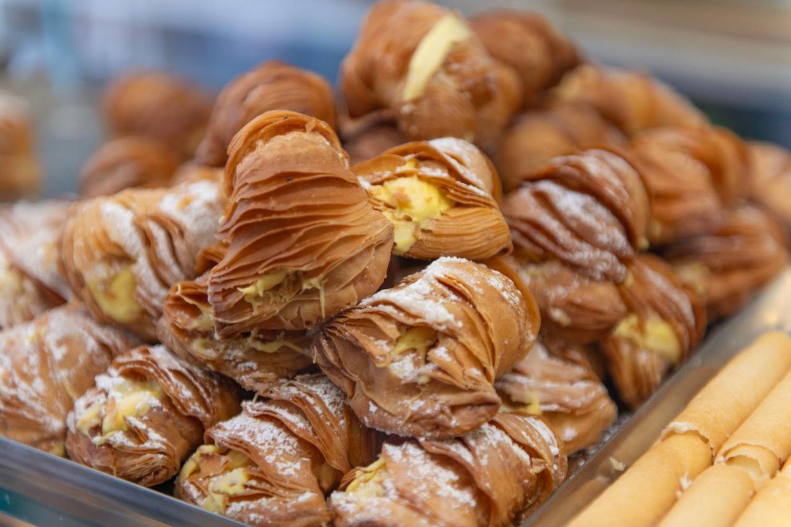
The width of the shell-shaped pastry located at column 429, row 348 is 4.5 centimeters.
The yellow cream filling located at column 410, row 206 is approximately 2.5 centimeters in width.
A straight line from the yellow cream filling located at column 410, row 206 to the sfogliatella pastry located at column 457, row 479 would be 8.3 centimeters long.
